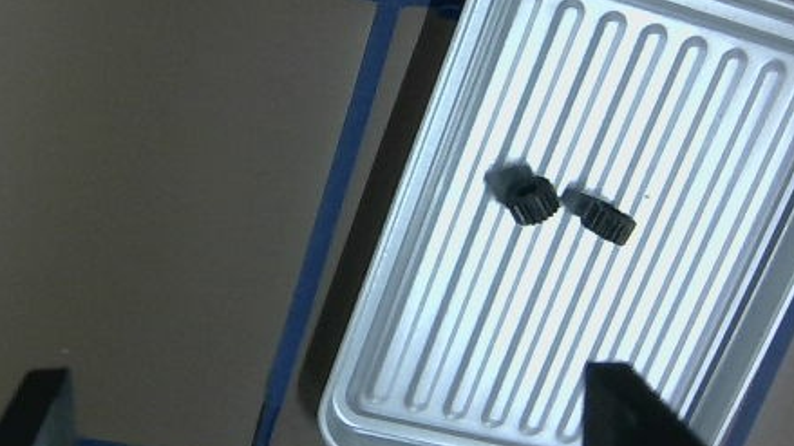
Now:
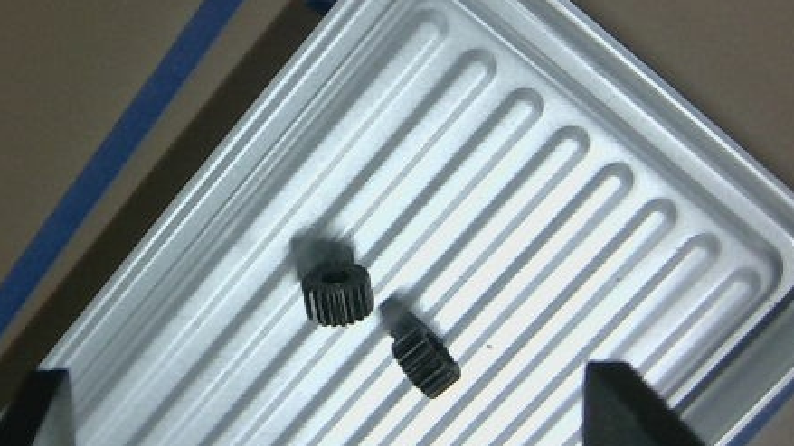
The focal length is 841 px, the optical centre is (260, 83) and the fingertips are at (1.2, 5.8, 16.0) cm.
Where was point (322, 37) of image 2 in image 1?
[461, 34]
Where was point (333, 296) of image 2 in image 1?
[531, 202]
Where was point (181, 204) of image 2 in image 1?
[405, 181]
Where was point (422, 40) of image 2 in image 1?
[526, 8]
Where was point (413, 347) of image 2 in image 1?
[596, 216]
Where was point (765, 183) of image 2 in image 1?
out of view
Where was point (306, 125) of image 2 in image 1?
[466, 97]
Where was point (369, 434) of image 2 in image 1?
[585, 287]
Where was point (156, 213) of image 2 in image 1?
[391, 193]
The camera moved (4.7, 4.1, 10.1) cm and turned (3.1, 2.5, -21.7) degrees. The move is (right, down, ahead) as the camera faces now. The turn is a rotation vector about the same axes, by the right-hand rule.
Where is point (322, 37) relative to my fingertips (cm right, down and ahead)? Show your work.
In image 1: (461, 34)
Lens distortion: small
With the camera's turn undone = (461, 34) rotated by (-3.1, -2.5, 21.7) degrees = (419, 149)
Parallax in y = 149 − 37 = 112 px
Pixels from centre = 149 − 83 = 66 px
Depth = (focal length × move down − pixels from centre × move ahead) ÷ parallax = (841 × 4.1 − 66 × 10.1) ÷ 112 = (3448.1 − 666.6) ÷ 112 = 2781.5 ÷ 112 = 24.8 cm
Right of the camera = (x − centre x) × depth ÷ focal length = (322 − 260) × 24.8 ÷ 841 = 1.8 cm
Down from the camera = (y − centre y) × depth ÷ focal length = (37 − 83) × 24.8 ÷ 841 = -1.4 cm
Offset = (right, down, depth) − fingertips = (1.8, -1.4, 24.8) − (1.2, 5.8, 16.0) = (0.6, -7.2, 8.8) cm
Between the fingers? no
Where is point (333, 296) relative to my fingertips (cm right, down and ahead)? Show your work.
In image 1: (531, 202)
Lens distortion: small
With the camera's turn undone = (531, 202) rotated by (-3.1, -2.5, 21.7) degrees = (424, 331)
Parallax in x = 424 − 333 = 91 px
Pixels from centre = 424 − 260 = 164 px
Depth = (focal length × move right − pixels from centre × move ahead) ÷ parallax = (841 × 4.7 − 164 × 10.1) ÷ 91 = (3952.7 − 1656.4) ÷ 91 = 2296.3 ÷ 91 = 25.2 cm
Right of the camera = (x − centre x) × depth ÷ focal length = (333 − 260) × 25.2 ÷ 841 = 2.2 cm
Down from the camera = (y − centre y) × depth ÷ focal length = (296 − 83) × 25.2 ÷ 841 = 6.4 cm
Offset = (right, down, depth) − fingertips = (2.2, 6.4, 25.2) − (1.2, 5.8, 16.0) = (1.0, 0.6, 9.2) cm
Between the fingers? no
